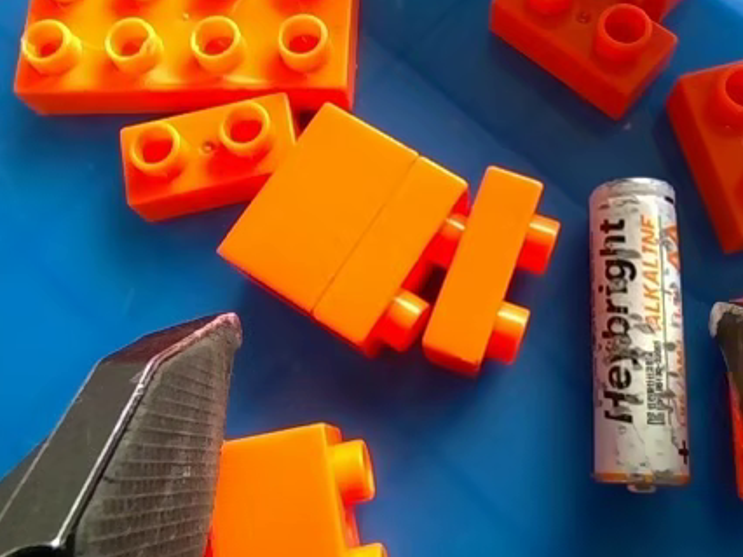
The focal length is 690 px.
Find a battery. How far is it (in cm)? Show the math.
Location: (640, 444)
Endpoints: (636, 178), (641, 491)
Span in pixels = sqrt((641 - 636)**2 + (491 - 178)**2) = 313 px
Physical span ~ 4.9 cm
Distance from the camera = focal length * physical span / span in pixels = 690 * 4.9 / 313 = 10.8 cm
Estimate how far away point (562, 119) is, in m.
0.13
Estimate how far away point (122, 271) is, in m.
0.12
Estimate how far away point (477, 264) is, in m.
0.11
